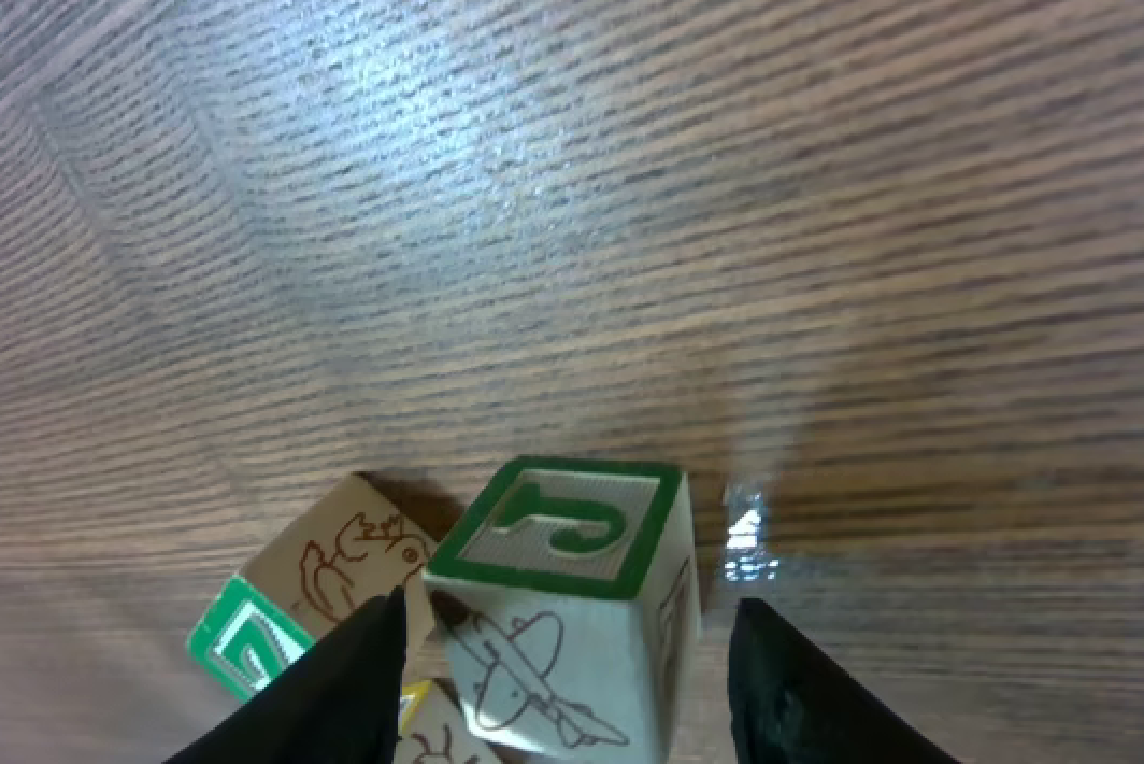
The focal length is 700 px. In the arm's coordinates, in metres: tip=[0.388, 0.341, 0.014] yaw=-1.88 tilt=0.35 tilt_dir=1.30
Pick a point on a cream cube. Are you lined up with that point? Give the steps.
Cream cube: pixel (562, 571)
Going straight down, the gripper lands at: (566, 630)
Error right in the image ≈ 0.001 m
Error up in the image ≈ 0.014 m
Image right, in the arm's axes = (cos(yaw), sin(yaw)) = (cos(-1.88), sin(-1.88)) = (-0.304, -0.953)
Image up, in the arm's axes = (-sin(yaw), cos(yaw)) = (0.953, -0.304)
Move = error right × image right + error up × image up = 0.001 × (-0.304, -0.953) + 0.014 × (0.953, -0.304) = (0.013, -0.005) m
Target = tip + move = (0.388, 0.341) + (0.013, -0.005) = (0.401, 0.336) m
Distance to move = √(0.013² + (-0.005)²) = 0.014 m
Lined up (within 0.02 m)? 0.014 < 0.02, so yes
